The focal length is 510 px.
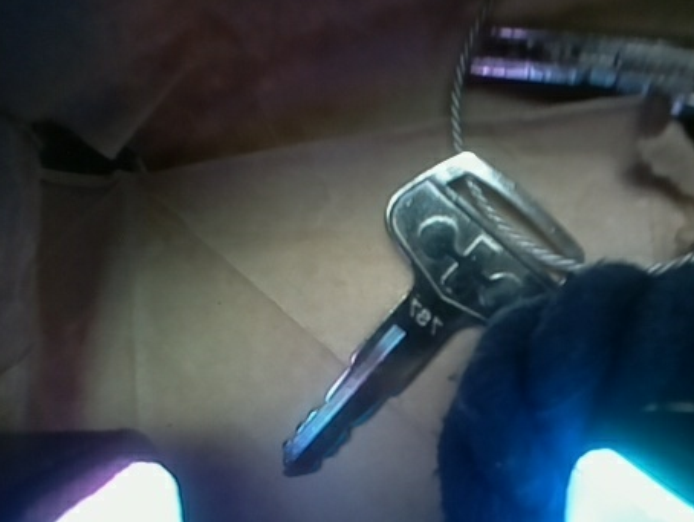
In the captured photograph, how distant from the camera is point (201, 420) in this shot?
82 mm

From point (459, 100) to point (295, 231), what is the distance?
32mm

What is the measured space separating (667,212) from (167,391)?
0.081 m

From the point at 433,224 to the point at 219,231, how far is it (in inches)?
1.40

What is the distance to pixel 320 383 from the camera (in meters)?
0.078

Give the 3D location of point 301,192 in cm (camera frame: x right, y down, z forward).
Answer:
(-0.7, -1.1, 8.1)

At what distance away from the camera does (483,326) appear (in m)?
0.070

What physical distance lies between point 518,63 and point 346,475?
66mm

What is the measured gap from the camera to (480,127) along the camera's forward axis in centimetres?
7.5

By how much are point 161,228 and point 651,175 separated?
77 millimetres

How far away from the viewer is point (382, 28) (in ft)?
0.243

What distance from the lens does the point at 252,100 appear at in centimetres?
7.9

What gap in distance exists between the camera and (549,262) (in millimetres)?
69

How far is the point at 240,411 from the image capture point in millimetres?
81

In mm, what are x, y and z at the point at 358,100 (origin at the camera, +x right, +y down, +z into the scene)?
(2, -24, 77)

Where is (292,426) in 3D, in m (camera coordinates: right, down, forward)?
(-0.009, 0.026, 0.078)

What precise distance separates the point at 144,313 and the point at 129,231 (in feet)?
0.046

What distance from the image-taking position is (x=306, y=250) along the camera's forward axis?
0.080 metres
